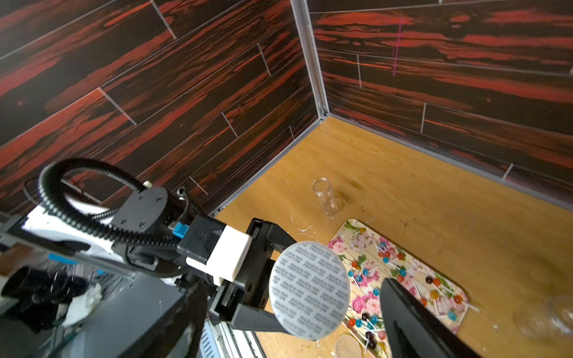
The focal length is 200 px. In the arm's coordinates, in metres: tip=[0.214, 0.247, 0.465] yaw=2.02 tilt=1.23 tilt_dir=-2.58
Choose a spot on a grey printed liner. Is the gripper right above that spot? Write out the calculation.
Grey printed liner: at (309, 290)
Where the gripper would land: (307, 307)
Gap right in the picture ≈ 0.002 m
Gap up in the picture ≈ 0.008 m
Picture right, in the arm's axes = (cos(yaw), sin(yaw)) = (cos(2.02), sin(2.02)) = (-0.434, 0.901)
Picture up, in the arm's axes = (-sin(yaw), cos(yaw)) = (-0.901, -0.434)
Move = gap right * picture right + gap up * picture up = 0.002 * (-0.434, 0.901) + 0.008 * (-0.901, -0.434) = (-0.008, -0.002) m
New position = tip + move = (0.214, 0.247) + (-0.008, -0.002) = (0.206, 0.245) m
Distance to move = sqrt((-0.008)^2 + (-0.002)^2) = 0.008 m
Lined up (within 0.02 m)? 0.008 < 0.02, so yes
